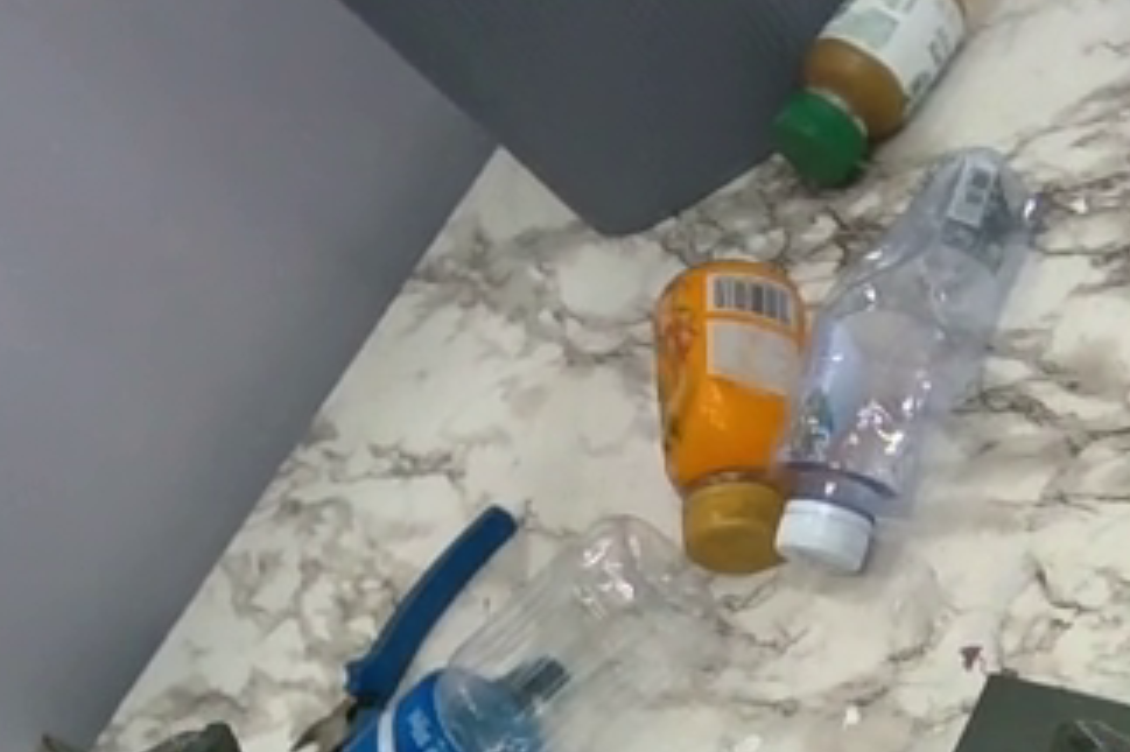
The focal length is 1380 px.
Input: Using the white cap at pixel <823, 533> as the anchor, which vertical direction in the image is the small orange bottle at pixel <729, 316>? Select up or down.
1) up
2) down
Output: 1)
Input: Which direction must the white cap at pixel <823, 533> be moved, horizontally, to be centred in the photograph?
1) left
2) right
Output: 1)
